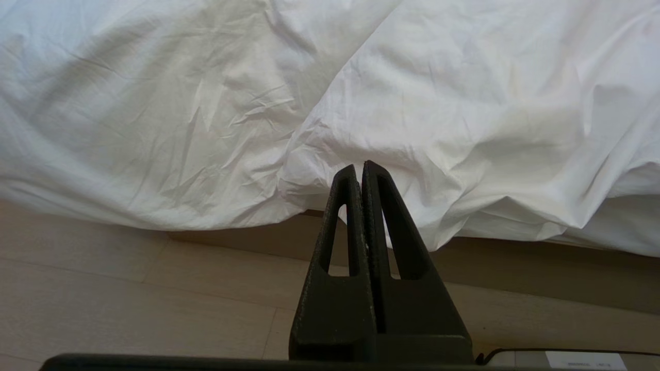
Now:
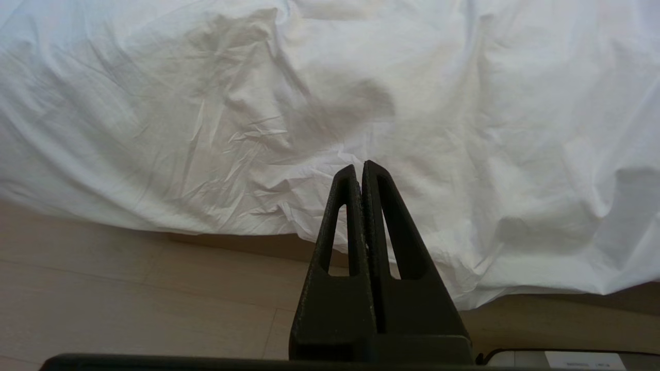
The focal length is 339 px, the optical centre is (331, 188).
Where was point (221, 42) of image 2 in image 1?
[219, 17]
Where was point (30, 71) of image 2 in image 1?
[20, 60]
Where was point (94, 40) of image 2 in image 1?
[84, 23]
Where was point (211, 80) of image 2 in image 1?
[208, 59]
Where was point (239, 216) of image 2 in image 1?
[238, 205]
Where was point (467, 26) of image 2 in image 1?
out of view
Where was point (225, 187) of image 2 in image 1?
[227, 174]
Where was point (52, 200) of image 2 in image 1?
[48, 197]
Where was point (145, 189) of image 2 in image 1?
[143, 179]
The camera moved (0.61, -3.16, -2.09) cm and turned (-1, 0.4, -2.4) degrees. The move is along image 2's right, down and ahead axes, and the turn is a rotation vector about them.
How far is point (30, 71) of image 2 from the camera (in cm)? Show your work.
In image 1: (20, 60)
Lens distortion: small
With the camera's turn undone = (20, 60) rotated by (1, -0.4, 2.4) degrees = (19, 39)
Disparity in y = 39 - 71 = -32 px
Pixels from centre = 39 - 188 = -149 px
Depth = (focal length * move down - pixels from centre * move ahead) / disparity = (339 * (-3.16) - (-149) * (-2.09)) / (-32) = (-1071.24 - 311.41) / (-32) = -1382.65 / (-32) = 43.2 cm
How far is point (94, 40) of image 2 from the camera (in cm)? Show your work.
In image 1: (84, 23)
Lens distortion: small
With the camera's turn undone = (84, 23) rotated by (1, -0.4, 2.4) degrees = (85, 4)
Disparity in y = 4 - 40 = -36 px
Pixels from centre = 4 - 188 = -184 px
Depth = (focal length * move down - pixels from centre * move ahead) / disparity = (339 * (-3.16) - (-184) * (-2.09)) / (-36) = (-1071.24 - 384.56) / (-36) = -1455.8 / (-36) = 40.4 cm
